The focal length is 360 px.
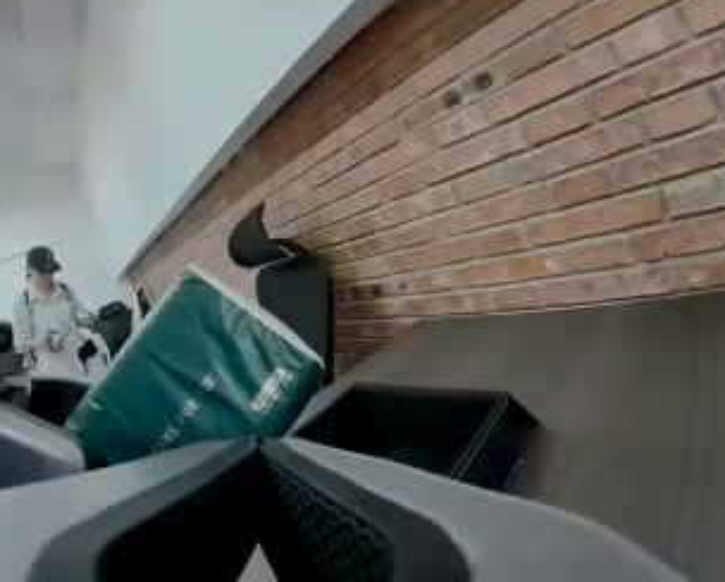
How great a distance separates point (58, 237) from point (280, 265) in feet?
11.404

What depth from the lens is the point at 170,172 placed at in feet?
4.517

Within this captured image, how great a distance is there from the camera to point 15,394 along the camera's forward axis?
14.4cm

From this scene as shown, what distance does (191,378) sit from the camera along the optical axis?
12.3 centimetres

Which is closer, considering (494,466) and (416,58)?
(494,466)

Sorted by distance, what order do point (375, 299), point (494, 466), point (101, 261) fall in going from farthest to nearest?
1. point (101, 261)
2. point (375, 299)
3. point (494, 466)

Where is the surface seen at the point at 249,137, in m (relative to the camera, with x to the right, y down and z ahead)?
(-0.346, -0.497, 1.052)

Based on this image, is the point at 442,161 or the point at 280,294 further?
the point at 280,294

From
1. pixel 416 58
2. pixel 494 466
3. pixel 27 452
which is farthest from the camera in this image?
pixel 416 58

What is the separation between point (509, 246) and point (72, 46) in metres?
3.086

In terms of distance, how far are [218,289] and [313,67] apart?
817 millimetres

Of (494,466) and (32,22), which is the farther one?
(32,22)

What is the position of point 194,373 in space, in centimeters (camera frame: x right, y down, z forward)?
(-6.2, 3.2, 12.4)

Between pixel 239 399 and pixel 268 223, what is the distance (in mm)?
1192

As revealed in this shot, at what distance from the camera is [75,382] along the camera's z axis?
0.600 feet

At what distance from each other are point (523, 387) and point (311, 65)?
0.774 metres

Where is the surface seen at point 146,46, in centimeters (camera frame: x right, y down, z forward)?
(-86.3, -106.1, 115.1)

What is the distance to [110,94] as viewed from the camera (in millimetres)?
1640

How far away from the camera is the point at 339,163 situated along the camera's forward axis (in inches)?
36.18

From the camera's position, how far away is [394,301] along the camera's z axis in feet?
3.215

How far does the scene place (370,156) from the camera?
84.6 cm

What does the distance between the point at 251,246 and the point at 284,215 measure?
217mm

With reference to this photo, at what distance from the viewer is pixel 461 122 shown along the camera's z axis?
675mm
